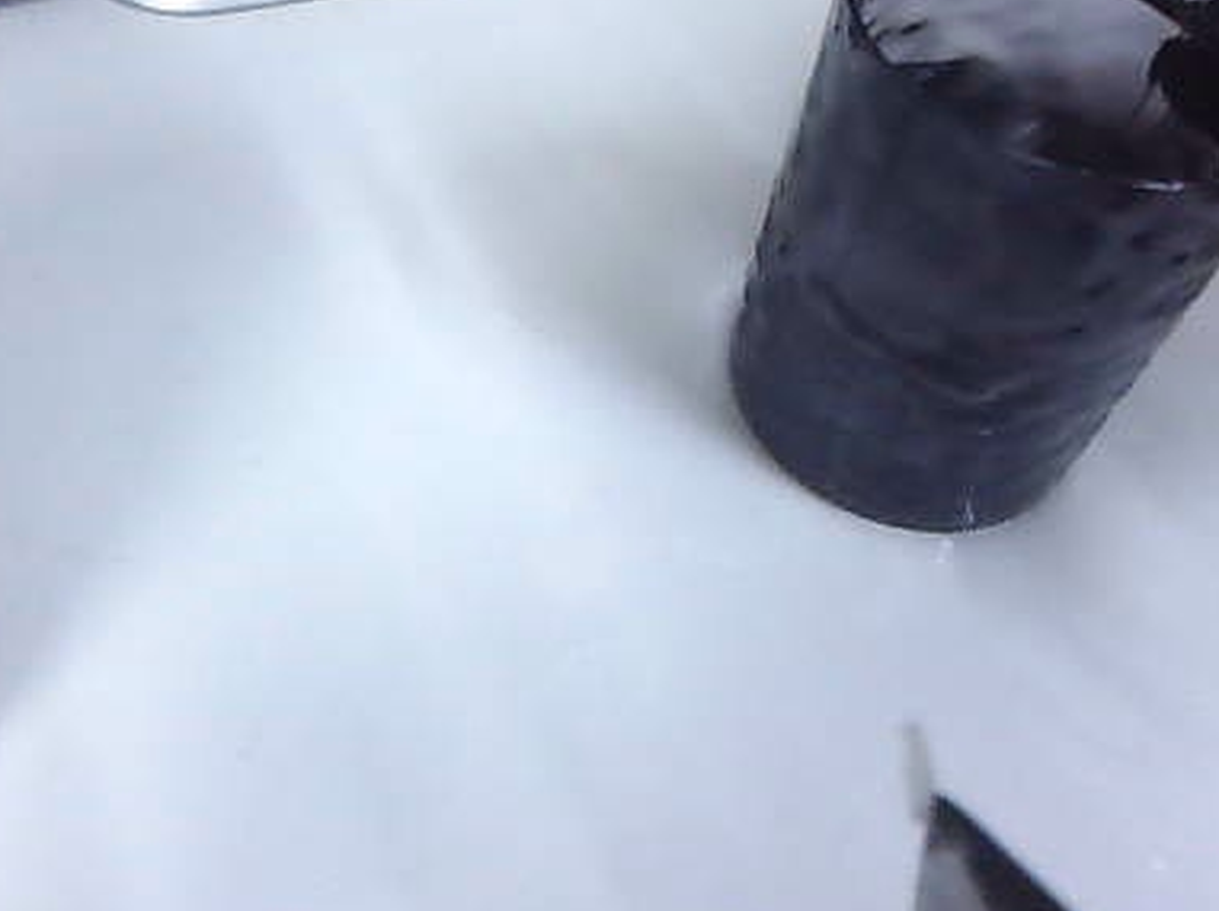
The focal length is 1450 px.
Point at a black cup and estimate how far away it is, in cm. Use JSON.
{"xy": [1060, 97], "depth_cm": 26.6}
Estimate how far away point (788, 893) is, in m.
0.234
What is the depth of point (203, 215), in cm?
32.0
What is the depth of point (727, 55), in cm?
37.5
